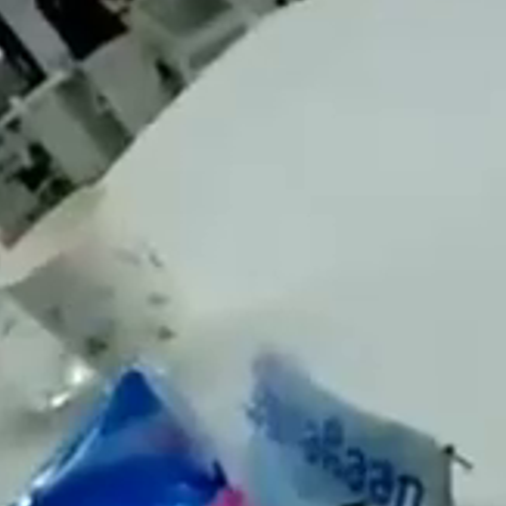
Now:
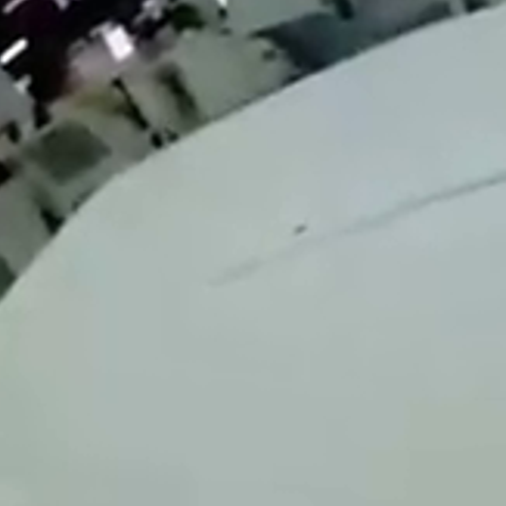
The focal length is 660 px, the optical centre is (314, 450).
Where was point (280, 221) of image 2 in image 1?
out of view
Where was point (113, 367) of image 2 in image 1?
[378, 151]
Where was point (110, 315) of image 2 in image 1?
[345, 107]
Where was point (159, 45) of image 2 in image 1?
out of view
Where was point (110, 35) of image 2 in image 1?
out of view
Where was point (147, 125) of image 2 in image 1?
out of view
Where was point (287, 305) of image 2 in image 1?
out of view
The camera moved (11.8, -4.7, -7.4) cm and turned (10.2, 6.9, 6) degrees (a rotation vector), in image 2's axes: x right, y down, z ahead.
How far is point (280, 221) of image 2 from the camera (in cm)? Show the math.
Same point in image 1: out of view, so can't triangulate
Depth by eye ≈ 47.4 cm
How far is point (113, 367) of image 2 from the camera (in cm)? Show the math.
Same point in image 1: (378, 151)
Lens distortion: too large to triangulate
Depth by eye ≈ 43.7 cm
